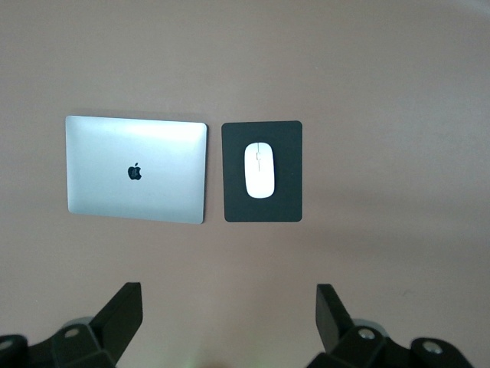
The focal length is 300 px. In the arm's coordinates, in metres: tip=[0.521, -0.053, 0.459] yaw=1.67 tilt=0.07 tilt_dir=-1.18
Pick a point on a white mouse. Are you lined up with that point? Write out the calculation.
White mouse: at (259, 157)
Spot straight below the gripper: (257, 194)
Offset right in the image: about 0.004 m
Offset up in the image: about 0.074 m
Image right, in the arm's axes = (cos(yaw), sin(yaw)) = (cos(1.67), sin(1.67)) = (-0.099, 0.995)
Image up, in the arm's axes = (-sin(yaw), cos(yaw)) = (-0.995, -0.099)
Move = offset right * image right + offset up * image up = 0.004 * (-0.099, 0.995) + 0.074 * (-0.995, -0.099) = (-0.074, -0.003) m
Goal = tip + move = (0.521, -0.053) + (-0.074, -0.003) = (0.447, -0.056) m
Length of the move = sqrt((-0.074)^2 + (-0.003)^2) = 0.074 m
Lined up (within 0.02 m)? 0.074 >= 0.02, so no
